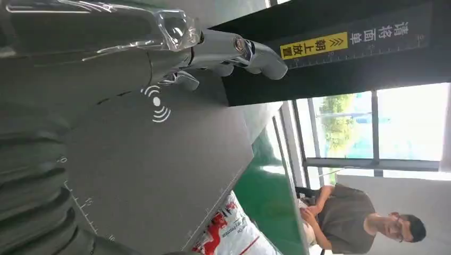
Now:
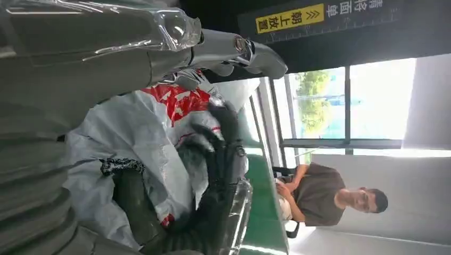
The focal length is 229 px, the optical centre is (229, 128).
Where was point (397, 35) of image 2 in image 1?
[425, 61]
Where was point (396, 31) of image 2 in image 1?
[424, 57]
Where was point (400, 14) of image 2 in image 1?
[427, 40]
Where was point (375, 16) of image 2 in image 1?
[400, 43]
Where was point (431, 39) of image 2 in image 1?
out of view
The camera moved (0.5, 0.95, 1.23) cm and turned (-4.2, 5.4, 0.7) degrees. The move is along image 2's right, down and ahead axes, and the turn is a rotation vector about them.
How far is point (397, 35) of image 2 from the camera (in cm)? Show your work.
Match in image 1: (425, 61)
Lens distortion: small
With the camera's turn undone = (425, 61) rotated by (4.2, -5.4, -0.7) degrees = (393, 46)
Disparity in y = 46 - 35 = 11 px
Pixels from centre = 46 - 128 = -82 px
Depth = (focal length · move down - pixels from centre · move ahead) / disparity = (229 · 0.95 - (-82) · 1.23) / 11 = (217.55 - (-100.86)) / 11 = 318.41 / 11 = 28.9 cm
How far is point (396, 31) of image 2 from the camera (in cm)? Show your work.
Match in image 1: (424, 57)
Lens distortion: small
With the camera's turn undone = (424, 57) rotated by (4.2, -5.4, -0.7) degrees = (393, 42)
Disparity in y = 42 - 31 = 11 px
Pixels from centre = 42 - 128 = -86 px
Depth = (focal length · move down - pixels from centre · move ahead) / disparity = (229 · 0.95 - (-86) · 1.23) / 11 = (217.55 - (-105.78)) / 11 = 323.33 / 11 = 29.4 cm
